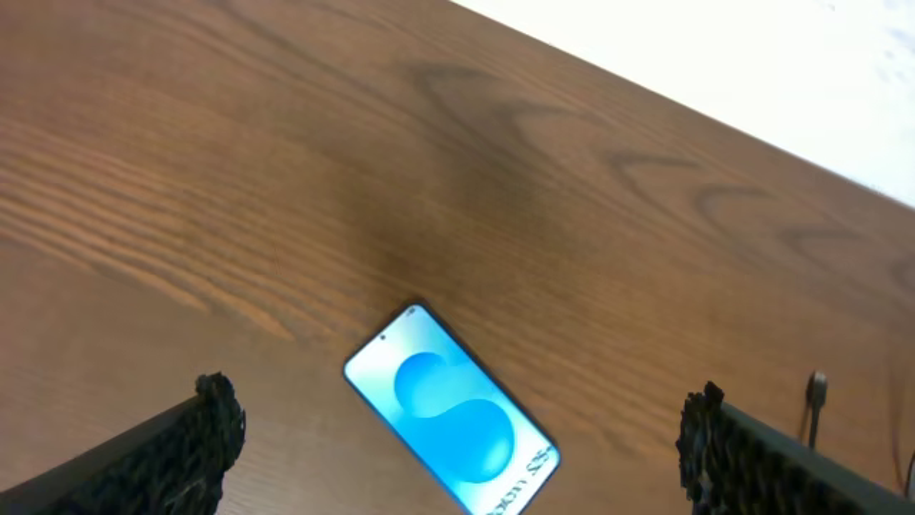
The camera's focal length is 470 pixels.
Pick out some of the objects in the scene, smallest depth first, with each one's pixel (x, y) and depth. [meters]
light blue smartphone: [478, 442]; 0.324 m
thin black cable: [817, 388]; 0.415 m

